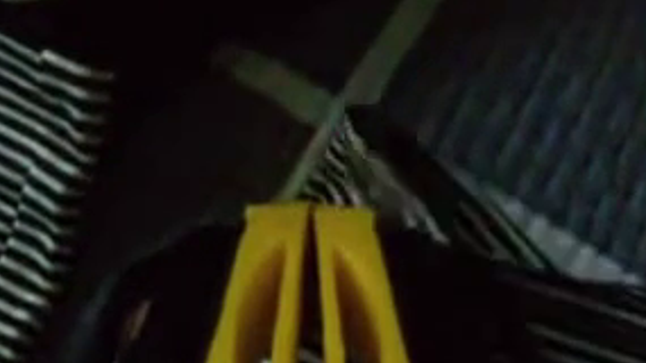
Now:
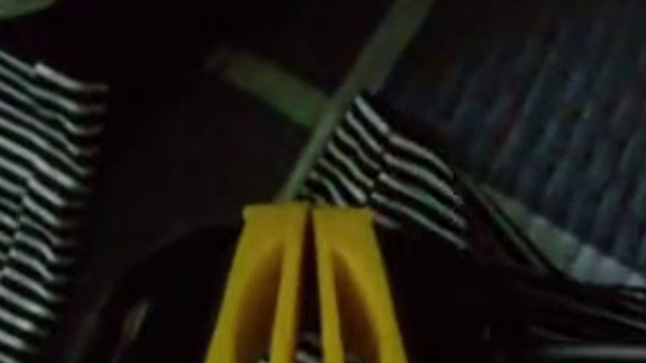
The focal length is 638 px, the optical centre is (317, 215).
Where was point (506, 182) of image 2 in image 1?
[507, 183]
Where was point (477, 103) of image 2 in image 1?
[478, 105]
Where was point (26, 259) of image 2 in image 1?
[24, 248]
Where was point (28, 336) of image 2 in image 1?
[23, 326]
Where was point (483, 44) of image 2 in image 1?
[485, 48]
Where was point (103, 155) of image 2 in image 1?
[106, 145]
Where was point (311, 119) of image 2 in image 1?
[315, 118]
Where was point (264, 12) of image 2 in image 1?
[270, 12]
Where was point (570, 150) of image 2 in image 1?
[568, 154]
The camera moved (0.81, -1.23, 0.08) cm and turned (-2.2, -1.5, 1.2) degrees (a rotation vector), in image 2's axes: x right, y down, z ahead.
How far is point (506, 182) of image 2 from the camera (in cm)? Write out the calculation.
Match in image 1: (507, 183)
Lens distortion: small
With the camera's turn undone = (507, 183) rotated by (2.2, 1.5, -1.2) degrees = (525, 154)
Parallax in y = 154 − 182 = -28 px
Pixels from centre = 154 − 215 = -61 px
Depth = (focal length × move down − pixels from centre × move ahead) ÷ parallax = (638 × (-1.23) − (-61) × 0.08) ÷ (-28) = (-784.74 − (-4.88)) ÷ (-28) = -779.86 ÷ (-28) = 27.9 cm
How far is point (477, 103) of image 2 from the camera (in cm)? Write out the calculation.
Match in image 1: (478, 105)
Lens distortion: small
With the camera's turn undone = (478, 105) rotated by (2.2, 1.5, -1.2) degrees = (495, 75)
Parallax in y = 75 − 103 = -28 px
Pixels from centre = 75 − 215 = -140 px
Depth = (focal length × move down − pixels from centre × move ahead) ÷ parallax = (638 × (-1.23) − (-140) × 0.08) ÷ (-28) = (-784.74 − (-11.2)) ÷ (-28) = -773.54 ÷ (-28) = 27.6 cm
